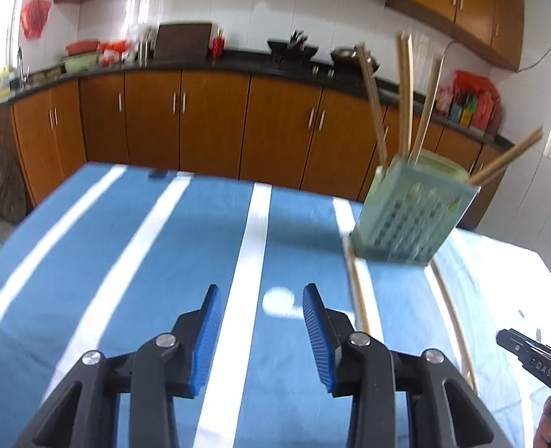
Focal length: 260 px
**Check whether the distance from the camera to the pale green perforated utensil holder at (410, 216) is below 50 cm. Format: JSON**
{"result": true}

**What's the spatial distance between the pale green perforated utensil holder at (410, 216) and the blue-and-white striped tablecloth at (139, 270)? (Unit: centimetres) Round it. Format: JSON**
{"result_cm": 31}

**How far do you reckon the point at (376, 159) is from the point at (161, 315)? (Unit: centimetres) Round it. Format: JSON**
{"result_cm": 148}

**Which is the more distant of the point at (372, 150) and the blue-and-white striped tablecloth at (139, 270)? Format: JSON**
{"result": "point at (372, 150)"}

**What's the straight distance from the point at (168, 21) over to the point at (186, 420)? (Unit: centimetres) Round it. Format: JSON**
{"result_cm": 218}

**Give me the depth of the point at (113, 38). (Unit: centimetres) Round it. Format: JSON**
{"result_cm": 136}

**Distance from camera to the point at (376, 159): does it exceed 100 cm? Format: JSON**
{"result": true}

